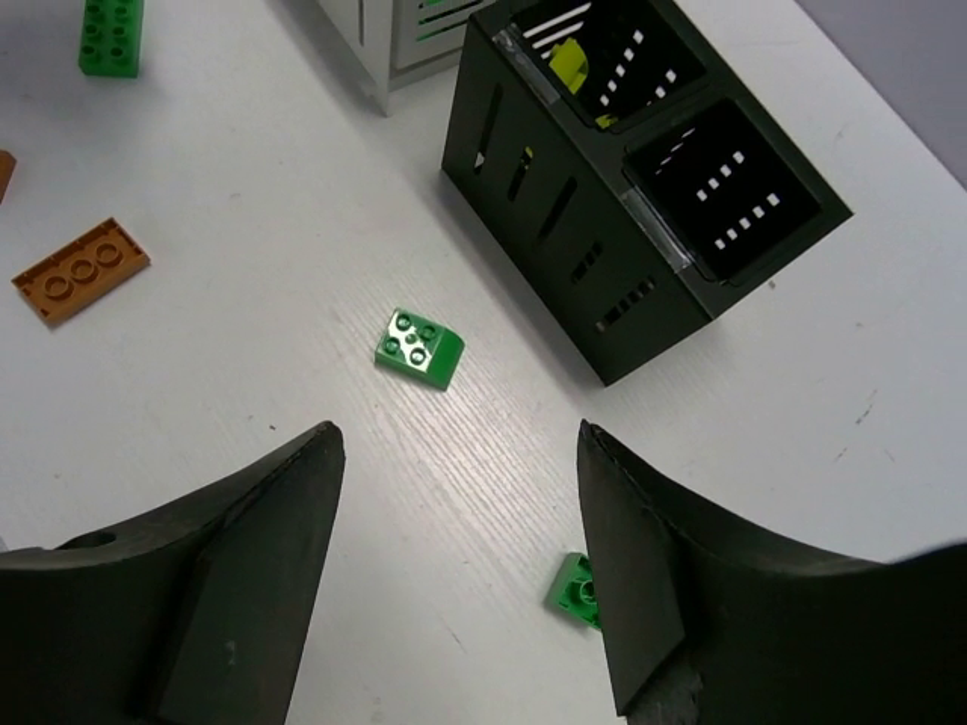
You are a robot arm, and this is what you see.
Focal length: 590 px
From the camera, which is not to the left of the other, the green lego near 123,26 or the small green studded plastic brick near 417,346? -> the small green studded plastic brick
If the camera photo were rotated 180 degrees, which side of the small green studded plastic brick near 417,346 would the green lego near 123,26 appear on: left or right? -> right
